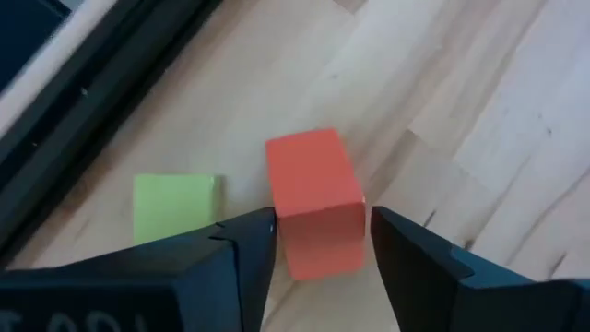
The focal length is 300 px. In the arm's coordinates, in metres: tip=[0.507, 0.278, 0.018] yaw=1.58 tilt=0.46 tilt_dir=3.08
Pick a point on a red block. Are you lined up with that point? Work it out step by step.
Red block: pixel (280, 221)
Spot straight below the gripper: (325, 221)
Error right in the image ~ -0.017 m
Error up in the image ~ 0.000 m
Image right, in the arm's axes = (cos(yaw), sin(yaw)) = (cos(1.58), sin(1.58)) = (-0.009, 1.000)
Image up, in the arm's axes = (-sin(yaw), cos(yaw)) = (-1.000, -0.009)
Move = error right * image right + error up * image up = -0.017 * (-0.009, 1.000) + 0.000 * (-1.000, -0.009) = (0.000, -0.017) m
Goal = tip + move = (0.507, 0.278) + (0.000, -0.017) = (0.507, 0.261) m
Distance to move = sqrt(0.000**2 + (-0.017)**2) = 0.017 m
Lined up (within 0.02 m)? 0.017 < 0.02, so yes
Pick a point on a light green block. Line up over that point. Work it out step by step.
Light green block: pixel (175, 207)
Spot straight below the gripper: (325, 221)
Error right in the image ~ -0.054 m
Error up in the image ~ 0.004 m
Image right, in the arm's axes = (cos(yaw), sin(yaw)) = (cos(1.58), sin(1.58)) = (-0.009, 1.000)
Image up, in the arm's axes = (-sin(yaw), cos(yaw)) = (-1.000, -0.009)
Move = error right * image right + error up * image up = -0.054 * (-0.009, 1.000) + 0.004 * (-1.000, -0.009) = (-0.004, -0.054) m
Goal = tip + move = (0.507, 0.278) + (-0.004, -0.054) = (0.503, 0.224) m
Distance to move = sqrt((-0.004)**2 + (-0.054)**2) = 0.054 m
Lined up before the move (within 0.02 m)? 0.054 >= 0.02, so no
